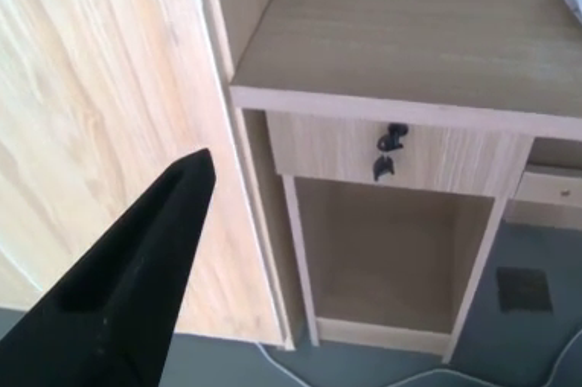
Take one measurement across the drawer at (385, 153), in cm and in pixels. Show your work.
True size ≈ 28.1 cm
Endpoints: (273, 144), (522, 166)
Size in the image = √((522 - 273)² + (166 - 144)²) = 250 px
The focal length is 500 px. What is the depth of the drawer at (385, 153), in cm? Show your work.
Distance from the camera = focal length × true size / size in the image = 500 × 28.1 / 250 = 56.2 cm
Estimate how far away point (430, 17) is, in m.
0.586
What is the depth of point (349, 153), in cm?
56.4
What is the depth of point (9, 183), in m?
0.683
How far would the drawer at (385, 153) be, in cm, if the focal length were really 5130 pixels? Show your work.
Distance from the camera = focal length × true size / size in the image = 5130 × 28.1 / 250 = 576.6 cm
